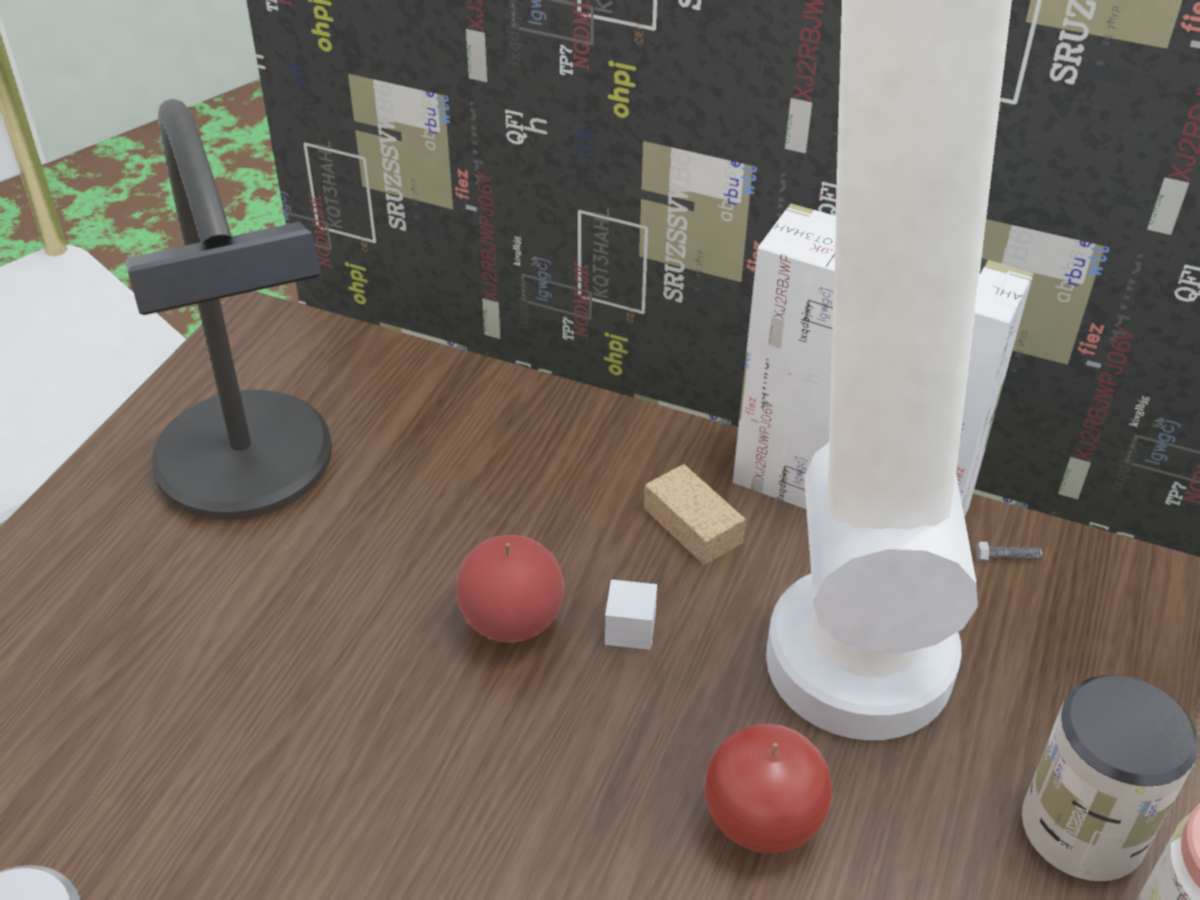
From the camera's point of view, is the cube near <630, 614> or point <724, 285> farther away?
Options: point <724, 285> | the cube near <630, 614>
point <724, 285>
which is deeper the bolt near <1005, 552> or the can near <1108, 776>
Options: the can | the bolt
the bolt
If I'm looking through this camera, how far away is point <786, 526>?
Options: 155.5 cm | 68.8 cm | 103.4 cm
103.4 cm
